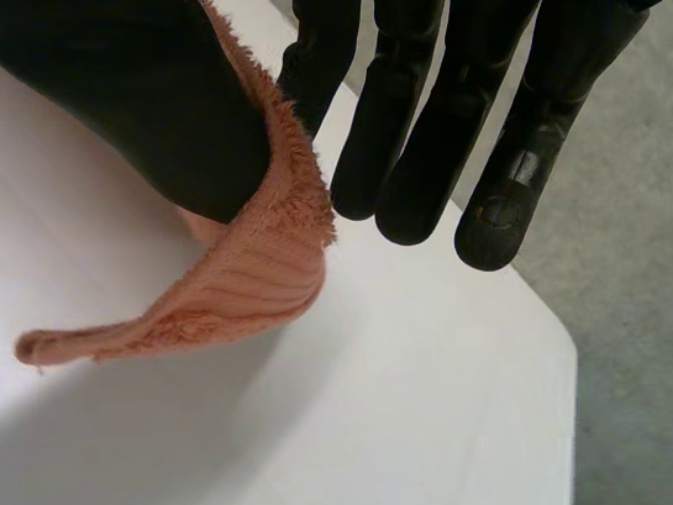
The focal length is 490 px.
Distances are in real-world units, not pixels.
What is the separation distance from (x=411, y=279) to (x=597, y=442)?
488mm

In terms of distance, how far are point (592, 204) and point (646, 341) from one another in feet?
0.709

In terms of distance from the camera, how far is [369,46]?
703mm

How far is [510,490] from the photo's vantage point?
0.431 m

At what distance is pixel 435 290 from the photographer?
0.563 metres

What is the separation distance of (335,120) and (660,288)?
492 millimetres

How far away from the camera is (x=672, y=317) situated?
0.657 meters

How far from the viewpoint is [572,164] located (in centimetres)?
64.3

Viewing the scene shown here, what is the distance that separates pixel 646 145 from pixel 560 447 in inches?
14.97

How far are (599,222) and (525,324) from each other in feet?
0.558

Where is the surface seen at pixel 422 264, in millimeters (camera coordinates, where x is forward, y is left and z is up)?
(578, -102, -15)

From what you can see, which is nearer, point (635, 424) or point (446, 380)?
point (446, 380)

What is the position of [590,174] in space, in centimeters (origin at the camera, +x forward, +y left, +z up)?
(63.7, -33.5, 10.2)

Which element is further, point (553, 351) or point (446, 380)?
point (553, 351)

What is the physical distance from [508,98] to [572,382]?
0.385 metres

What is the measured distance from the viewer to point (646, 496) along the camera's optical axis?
77.2 cm

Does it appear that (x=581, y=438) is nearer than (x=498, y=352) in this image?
No

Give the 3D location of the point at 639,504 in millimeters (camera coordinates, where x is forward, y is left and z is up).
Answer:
(783, -494, -411)

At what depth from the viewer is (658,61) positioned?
22.18 inches

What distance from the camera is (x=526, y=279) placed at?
0.724 meters

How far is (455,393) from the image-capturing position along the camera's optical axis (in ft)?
1.533
